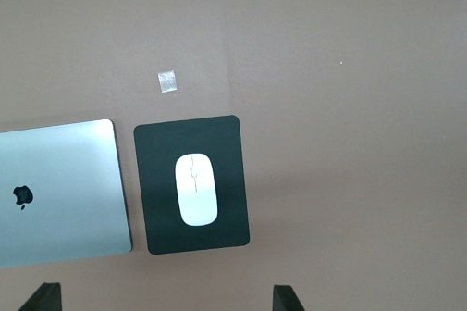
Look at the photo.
<question>The mouse closer than 70 centimeters to the fingertips?
1) Yes 2) No</question>
<answer>1</answer>
<question>How far would the fingers have to move in a straight line to touch the small white scrap located at (167,84)?
1) 42 centimeters 2) 68 centimeters</question>
<answer>1</answer>
